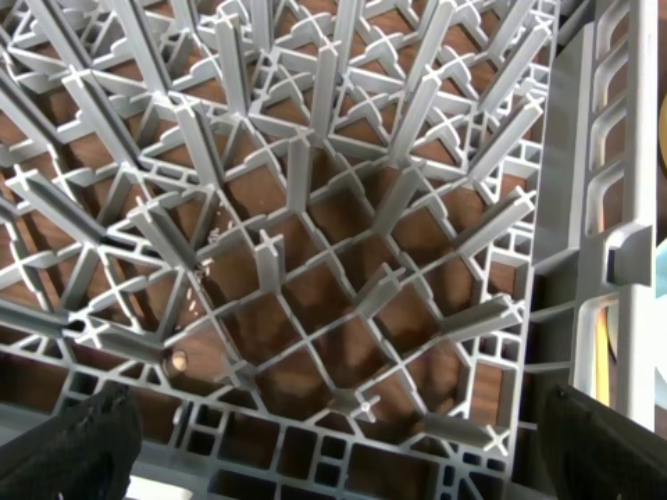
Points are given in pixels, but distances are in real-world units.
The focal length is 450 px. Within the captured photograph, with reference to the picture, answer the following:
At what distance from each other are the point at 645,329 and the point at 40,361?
297 millimetres

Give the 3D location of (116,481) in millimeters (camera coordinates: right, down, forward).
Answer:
(-41, 44, 85)

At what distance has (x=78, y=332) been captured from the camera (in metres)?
0.242

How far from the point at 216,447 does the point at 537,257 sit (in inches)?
8.46

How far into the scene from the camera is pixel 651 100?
222 millimetres

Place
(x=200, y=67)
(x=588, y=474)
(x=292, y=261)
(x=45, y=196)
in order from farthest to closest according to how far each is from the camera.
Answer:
(x=200, y=67)
(x=292, y=261)
(x=45, y=196)
(x=588, y=474)

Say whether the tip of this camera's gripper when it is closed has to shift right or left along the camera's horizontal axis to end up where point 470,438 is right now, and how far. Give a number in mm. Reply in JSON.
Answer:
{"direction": "right", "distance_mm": 59}

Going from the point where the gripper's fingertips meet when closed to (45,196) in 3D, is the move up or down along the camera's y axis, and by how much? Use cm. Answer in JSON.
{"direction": "up", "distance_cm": 5.8}

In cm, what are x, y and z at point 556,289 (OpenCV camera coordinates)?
(13.1, 2.3, 26.2)

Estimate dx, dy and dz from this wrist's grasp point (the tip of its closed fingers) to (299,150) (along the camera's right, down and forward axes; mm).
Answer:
(-16, -82, 124)

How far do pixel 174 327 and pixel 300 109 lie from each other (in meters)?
0.163

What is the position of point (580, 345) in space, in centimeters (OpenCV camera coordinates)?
(12.1, 4.7, 21.9)

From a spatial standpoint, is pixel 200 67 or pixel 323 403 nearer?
pixel 323 403

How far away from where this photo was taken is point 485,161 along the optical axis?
27.3 cm

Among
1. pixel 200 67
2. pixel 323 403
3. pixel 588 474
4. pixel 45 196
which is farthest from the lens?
pixel 200 67

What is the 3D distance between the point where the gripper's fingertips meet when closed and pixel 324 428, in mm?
158

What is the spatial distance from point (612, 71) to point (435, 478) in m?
0.252

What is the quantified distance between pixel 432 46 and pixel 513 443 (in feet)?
0.750

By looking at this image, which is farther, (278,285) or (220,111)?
(220,111)

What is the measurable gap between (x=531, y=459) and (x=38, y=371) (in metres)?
0.273

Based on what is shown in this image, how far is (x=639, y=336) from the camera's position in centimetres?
18.5

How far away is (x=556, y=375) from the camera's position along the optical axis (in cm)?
23.3

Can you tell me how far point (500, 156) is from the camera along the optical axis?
0.864ft

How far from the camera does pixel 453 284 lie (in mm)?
281

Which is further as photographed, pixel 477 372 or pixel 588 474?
pixel 477 372

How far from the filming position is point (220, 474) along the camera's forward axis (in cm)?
22.8

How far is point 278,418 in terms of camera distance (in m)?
0.240
